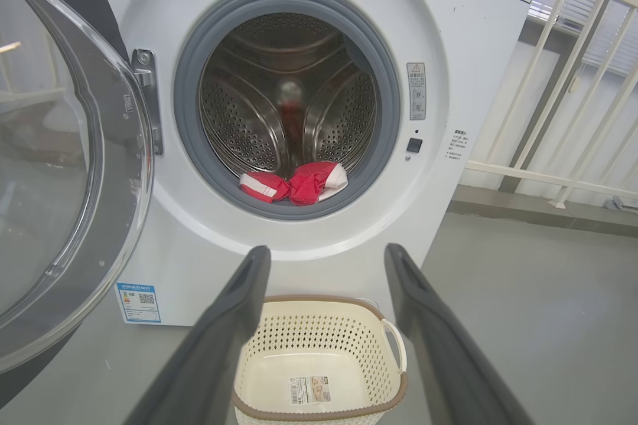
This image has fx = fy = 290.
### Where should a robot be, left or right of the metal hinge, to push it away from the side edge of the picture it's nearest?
left

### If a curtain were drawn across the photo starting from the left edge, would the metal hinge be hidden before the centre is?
yes

